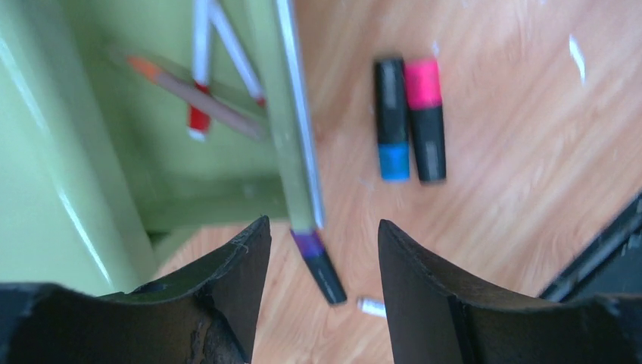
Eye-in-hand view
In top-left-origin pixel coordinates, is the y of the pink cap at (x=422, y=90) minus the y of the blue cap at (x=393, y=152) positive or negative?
Negative.
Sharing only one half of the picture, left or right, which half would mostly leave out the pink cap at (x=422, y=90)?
Left.
